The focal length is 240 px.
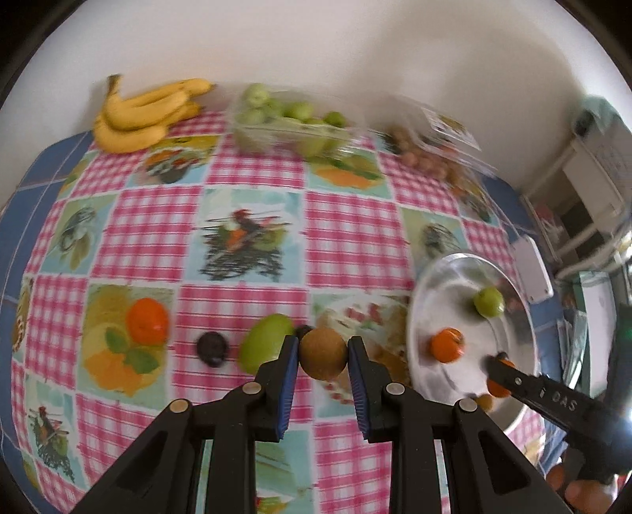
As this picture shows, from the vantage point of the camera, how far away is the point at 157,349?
6.96 inches

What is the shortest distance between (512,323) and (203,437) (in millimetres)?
379

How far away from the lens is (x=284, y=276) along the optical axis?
0.233 meters

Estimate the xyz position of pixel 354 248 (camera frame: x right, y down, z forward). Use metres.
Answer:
(0.037, -0.033, 0.265)

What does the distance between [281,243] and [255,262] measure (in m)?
0.035

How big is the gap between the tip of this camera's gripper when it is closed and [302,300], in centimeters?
10.0

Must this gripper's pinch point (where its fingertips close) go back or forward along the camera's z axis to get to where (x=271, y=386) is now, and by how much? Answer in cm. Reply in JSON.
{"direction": "back", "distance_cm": 4.7}

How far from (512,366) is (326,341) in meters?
0.196

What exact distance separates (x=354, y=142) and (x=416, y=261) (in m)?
0.171

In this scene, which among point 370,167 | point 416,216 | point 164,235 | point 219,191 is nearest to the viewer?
point 164,235

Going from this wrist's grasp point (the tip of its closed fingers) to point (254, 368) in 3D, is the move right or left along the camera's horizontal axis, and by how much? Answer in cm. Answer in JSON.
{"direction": "left", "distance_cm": 4.9}

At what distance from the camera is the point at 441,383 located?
22.1cm

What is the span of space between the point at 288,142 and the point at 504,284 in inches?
13.79

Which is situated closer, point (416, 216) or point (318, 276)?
point (318, 276)

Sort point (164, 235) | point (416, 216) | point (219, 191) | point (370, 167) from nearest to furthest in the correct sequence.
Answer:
point (164, 235), point (219, 191), point (416, 216), point (370, 167)

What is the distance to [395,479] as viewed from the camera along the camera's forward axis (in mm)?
47

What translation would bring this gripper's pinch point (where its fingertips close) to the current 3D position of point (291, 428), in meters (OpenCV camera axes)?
(-0.024, 0.093, 0.047)

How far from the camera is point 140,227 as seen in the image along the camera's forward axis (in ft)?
0.710

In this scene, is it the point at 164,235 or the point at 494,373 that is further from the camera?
the point at 164,235

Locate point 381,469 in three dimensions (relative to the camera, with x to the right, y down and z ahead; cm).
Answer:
(5.8, 18.0, 17.2)

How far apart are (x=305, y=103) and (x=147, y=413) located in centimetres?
44.5

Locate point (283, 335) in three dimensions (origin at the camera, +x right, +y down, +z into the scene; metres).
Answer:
(-0.028, 0.044, 0.182)

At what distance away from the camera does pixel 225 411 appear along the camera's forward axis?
67 mm

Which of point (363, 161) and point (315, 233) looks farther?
point (363, 161)

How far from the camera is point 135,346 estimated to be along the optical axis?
17.1 centimetres

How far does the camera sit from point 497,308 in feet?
0.802

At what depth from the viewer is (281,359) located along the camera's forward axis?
0.101 metres
